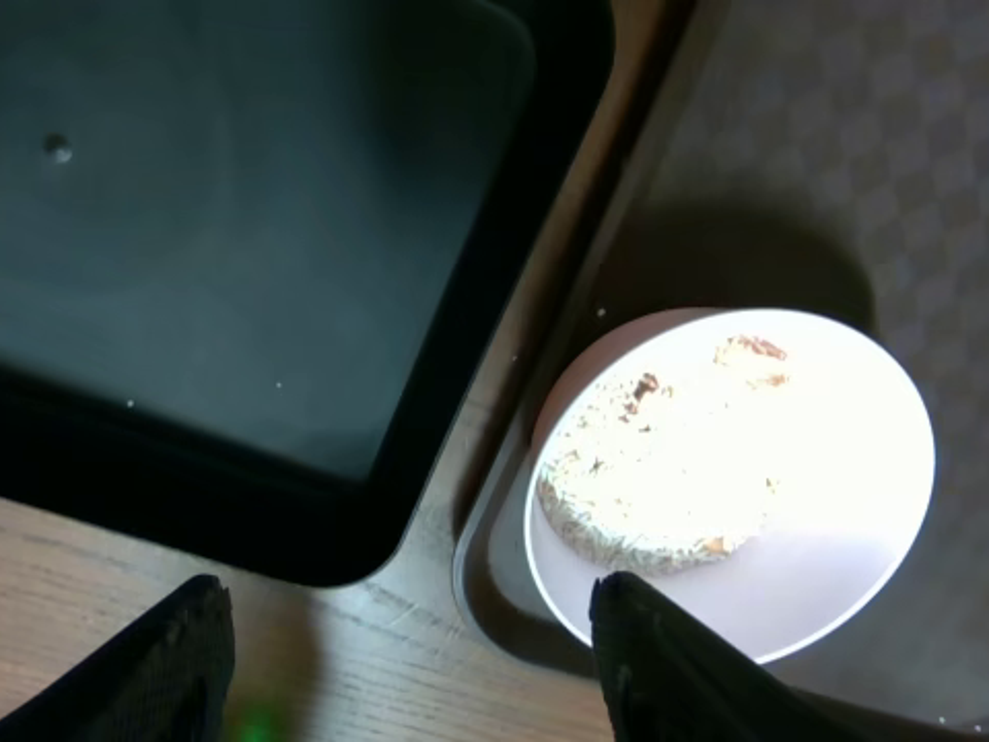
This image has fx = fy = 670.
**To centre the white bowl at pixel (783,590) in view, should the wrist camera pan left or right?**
Right.

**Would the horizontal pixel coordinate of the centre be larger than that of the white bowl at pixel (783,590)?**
No.

